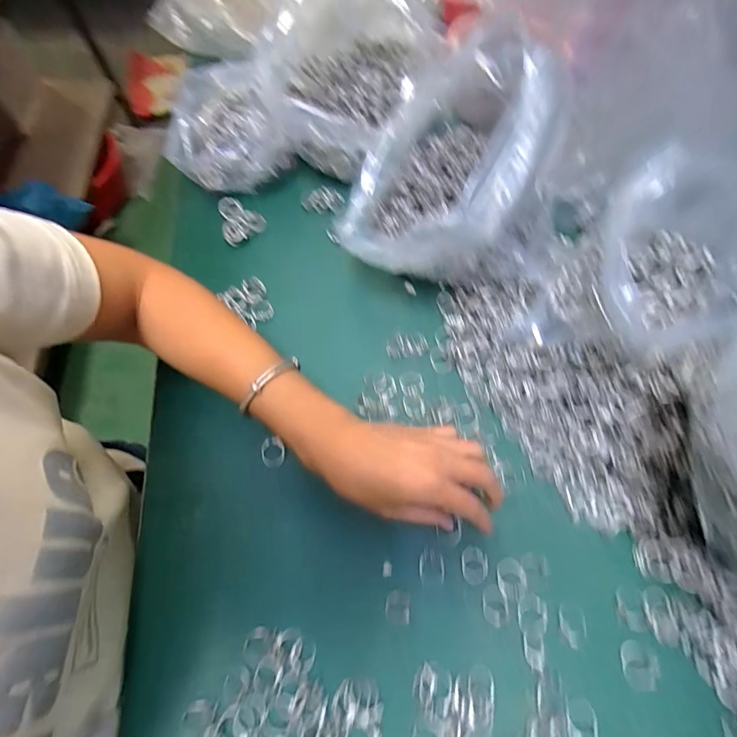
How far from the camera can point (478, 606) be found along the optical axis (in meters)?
0.305

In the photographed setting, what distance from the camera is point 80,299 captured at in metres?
0.253

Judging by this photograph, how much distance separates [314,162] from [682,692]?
595 mm

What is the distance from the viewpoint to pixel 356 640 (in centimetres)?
30.0

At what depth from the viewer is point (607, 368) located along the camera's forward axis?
0.325 m

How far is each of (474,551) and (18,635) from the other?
28.4cm

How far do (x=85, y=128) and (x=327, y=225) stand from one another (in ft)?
4.299

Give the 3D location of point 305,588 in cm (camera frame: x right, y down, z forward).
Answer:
(-5.2, 18.1, 32.4)

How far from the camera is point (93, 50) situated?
1.510 meters

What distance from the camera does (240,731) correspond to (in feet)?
0.875

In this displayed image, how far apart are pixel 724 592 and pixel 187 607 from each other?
41.7 centimetres

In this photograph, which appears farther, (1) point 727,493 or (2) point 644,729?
(2) point 644,729

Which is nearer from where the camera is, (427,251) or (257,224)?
(427,251)

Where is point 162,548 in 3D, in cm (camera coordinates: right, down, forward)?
(-17.3, 15.1, 33.0)

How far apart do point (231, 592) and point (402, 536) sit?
0.151 meters

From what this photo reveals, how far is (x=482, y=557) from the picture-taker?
0.319 metres

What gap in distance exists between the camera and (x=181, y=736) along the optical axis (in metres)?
0.267

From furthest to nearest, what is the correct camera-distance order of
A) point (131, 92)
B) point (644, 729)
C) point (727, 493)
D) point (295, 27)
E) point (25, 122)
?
point (131, 92), point (25, 122), point (295, 27), point (644, 729), point (727, 493)

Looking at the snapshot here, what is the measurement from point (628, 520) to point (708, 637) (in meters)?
0.088

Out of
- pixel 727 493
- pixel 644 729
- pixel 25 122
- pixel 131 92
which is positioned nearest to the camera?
pixel 727 493

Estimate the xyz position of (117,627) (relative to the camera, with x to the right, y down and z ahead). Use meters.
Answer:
(-0.171, 0.176, 0.267)

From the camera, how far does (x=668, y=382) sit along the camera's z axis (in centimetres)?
28.5

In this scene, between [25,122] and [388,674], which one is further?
[25,122]
